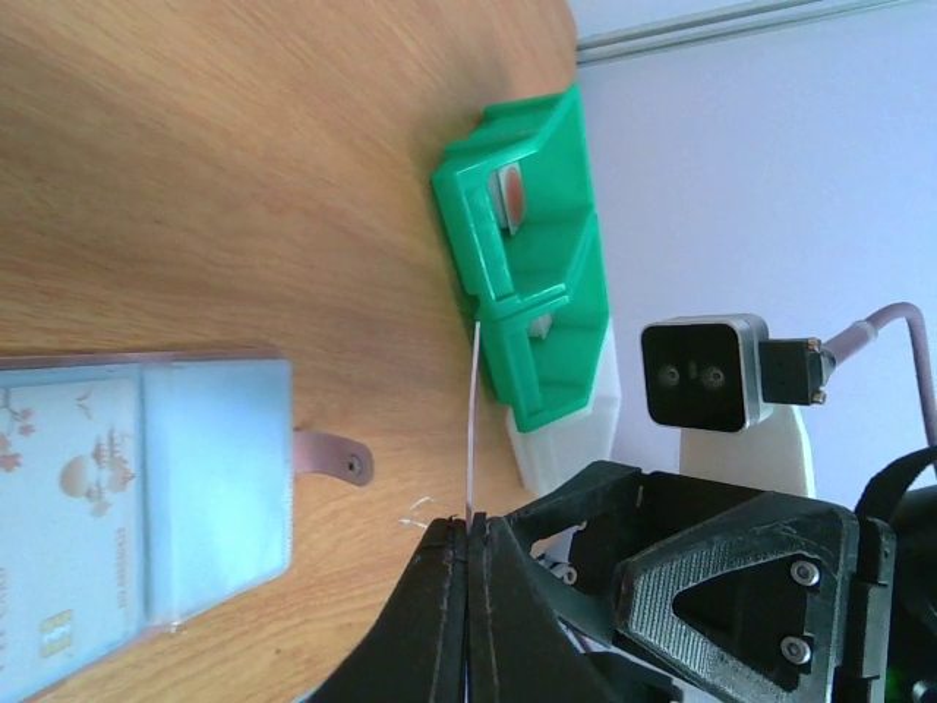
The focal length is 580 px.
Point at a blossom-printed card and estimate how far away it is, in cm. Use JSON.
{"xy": [69, 484], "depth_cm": 17.4}
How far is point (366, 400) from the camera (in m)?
0.337
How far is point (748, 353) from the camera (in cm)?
20.2
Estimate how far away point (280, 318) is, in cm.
27.2
